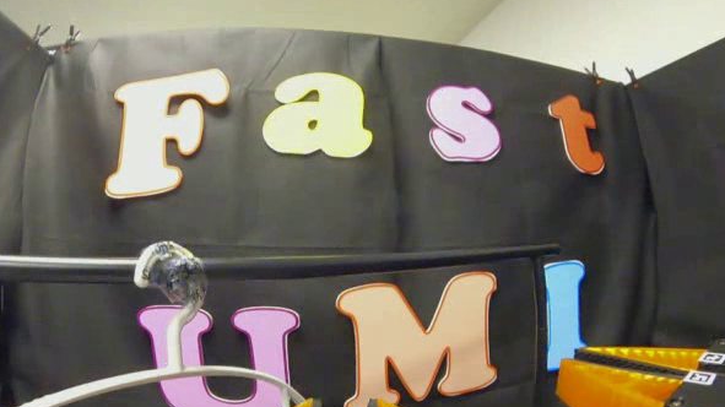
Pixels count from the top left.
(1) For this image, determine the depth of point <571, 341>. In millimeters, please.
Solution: 721 mm from the camera.
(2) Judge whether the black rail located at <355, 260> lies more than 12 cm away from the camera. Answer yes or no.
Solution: Yes.
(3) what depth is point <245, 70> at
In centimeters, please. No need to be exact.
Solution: 89 cm from the camera.
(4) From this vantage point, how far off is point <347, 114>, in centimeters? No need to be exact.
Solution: The depth is 86 cm.
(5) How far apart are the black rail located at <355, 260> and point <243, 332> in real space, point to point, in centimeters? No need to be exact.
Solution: Close to 45 cm.
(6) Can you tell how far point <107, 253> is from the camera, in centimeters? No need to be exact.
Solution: Depth: 66 cm.
